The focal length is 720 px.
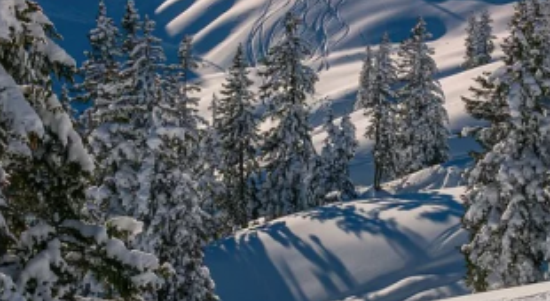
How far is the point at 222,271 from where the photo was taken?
123ft

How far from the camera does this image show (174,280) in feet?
86.2

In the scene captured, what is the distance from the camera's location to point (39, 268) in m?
6.99

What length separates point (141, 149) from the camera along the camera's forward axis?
83.0ft

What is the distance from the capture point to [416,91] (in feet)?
190

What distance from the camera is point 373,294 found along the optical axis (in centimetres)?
3416

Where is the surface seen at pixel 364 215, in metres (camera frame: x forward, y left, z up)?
(40.07, -5.05, -3.64)

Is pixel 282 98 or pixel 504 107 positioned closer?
pixel 504 107

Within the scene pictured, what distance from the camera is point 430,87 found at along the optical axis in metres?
57.4

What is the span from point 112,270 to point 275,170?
42069mm

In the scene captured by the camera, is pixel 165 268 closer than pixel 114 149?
Yes

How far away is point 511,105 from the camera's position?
76.8 ft

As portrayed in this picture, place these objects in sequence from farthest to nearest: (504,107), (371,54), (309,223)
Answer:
(371,54) → (309,223) → (504,107)

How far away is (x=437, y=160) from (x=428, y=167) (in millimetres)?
2203

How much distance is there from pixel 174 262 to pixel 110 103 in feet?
19.7

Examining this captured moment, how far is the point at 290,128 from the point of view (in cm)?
4718

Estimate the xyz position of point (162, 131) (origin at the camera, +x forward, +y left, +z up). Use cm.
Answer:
(2500, 375, 64)

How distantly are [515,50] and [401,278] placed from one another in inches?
596

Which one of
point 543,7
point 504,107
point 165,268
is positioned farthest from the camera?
point 543,7

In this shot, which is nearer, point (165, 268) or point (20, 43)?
point (20, 43)

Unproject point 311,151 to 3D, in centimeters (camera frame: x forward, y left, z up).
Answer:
(4834, -250, -6)

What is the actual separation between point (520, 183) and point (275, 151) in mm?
26266

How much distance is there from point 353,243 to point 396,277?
3.18 m
